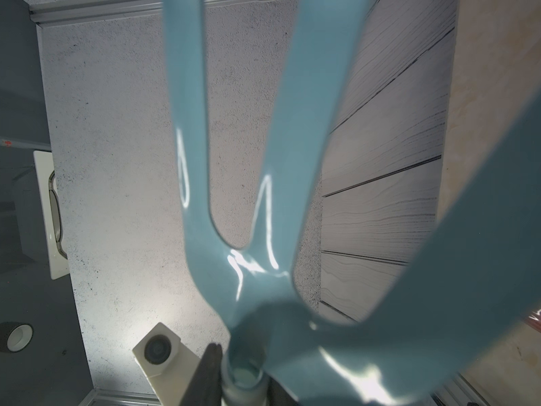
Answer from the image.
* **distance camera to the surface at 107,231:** 59.7 cm.
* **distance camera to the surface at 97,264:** 60.6 cm.
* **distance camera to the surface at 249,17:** 55.9 cm.
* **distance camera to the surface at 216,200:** 58.6 cm.
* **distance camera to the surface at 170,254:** 59.8 cm.
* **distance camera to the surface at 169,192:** 58.5 cm.
